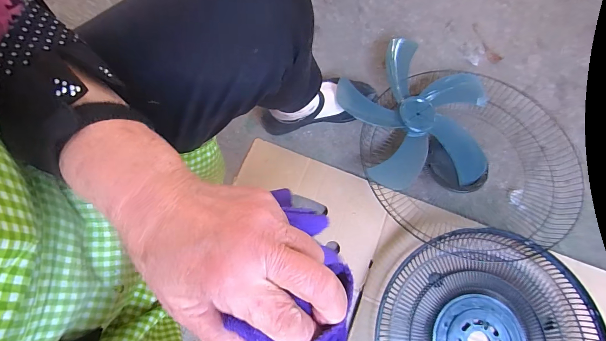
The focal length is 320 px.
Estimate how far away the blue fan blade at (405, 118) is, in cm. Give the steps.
Edges: (402, 38), (402, 190)
Actual size ≈ 31.8 cm
Size in pixels = 190 − 38 = 152 px
Distance from the camera = focal length × actual size ÷ size in pixels = 320 × 31.8 ÷ 152 = 66.9 cm
